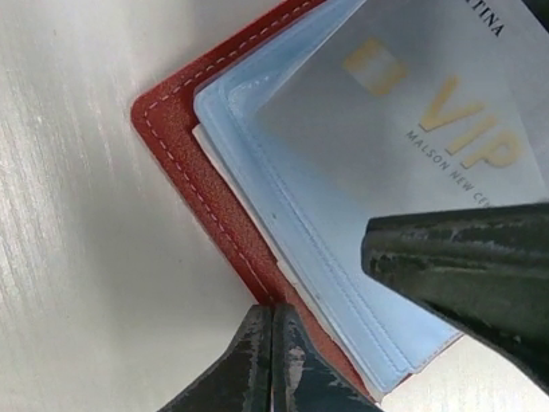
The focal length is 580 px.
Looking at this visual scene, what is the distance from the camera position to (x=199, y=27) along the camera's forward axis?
132mm

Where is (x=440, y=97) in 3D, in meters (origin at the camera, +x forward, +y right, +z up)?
(0.124, 0.035, 0.023)

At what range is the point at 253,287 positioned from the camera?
0.145 metres

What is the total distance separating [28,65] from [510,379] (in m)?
0.160

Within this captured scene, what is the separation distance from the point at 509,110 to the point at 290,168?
1.91 inches

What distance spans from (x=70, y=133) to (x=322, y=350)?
81mm

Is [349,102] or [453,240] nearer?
[453,240]

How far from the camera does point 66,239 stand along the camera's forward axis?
13.2 centimetres

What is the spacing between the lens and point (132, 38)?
0.129 m

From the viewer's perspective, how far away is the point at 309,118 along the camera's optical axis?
0.128 meters

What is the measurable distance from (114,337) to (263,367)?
5.5 centimetres

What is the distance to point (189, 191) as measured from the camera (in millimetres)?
137

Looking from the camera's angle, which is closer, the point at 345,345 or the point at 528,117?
the point at 528,117

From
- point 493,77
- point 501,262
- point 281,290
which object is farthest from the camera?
point 281,290

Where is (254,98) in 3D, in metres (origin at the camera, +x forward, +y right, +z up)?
(0.129, -0.004, 0.023)

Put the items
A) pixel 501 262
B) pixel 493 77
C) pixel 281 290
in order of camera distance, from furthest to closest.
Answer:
1. pixel 281 290
2. pixel 493 77
3. pixel 501 262

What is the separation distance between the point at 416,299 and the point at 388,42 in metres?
0.057

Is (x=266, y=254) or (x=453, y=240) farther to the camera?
(x=266, y=254)

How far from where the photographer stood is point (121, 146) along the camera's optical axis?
0.132 metres

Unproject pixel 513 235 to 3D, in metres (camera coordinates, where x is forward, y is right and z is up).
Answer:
(0.071, 0.030, -0.004)

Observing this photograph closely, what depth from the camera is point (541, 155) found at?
12.8 centimetres

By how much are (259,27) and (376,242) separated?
0.067 metres

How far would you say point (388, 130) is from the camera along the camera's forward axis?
0.418 ft
